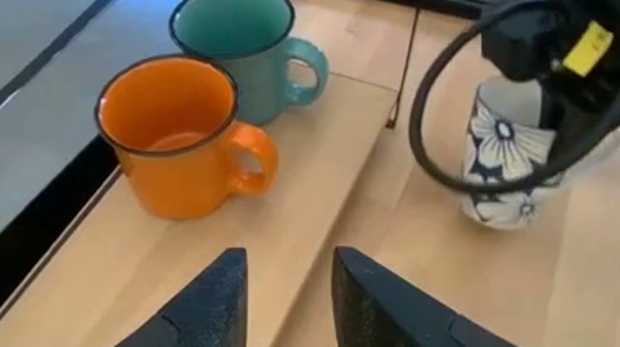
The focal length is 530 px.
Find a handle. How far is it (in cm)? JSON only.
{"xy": [250, 139], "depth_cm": 39.6}
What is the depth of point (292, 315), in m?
0.436
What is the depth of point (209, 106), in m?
0.436
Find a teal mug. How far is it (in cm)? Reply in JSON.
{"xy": [230, 23], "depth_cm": 50.0}
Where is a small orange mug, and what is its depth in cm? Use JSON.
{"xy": [165, 106], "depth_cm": 45.4}
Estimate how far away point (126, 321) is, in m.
0.398
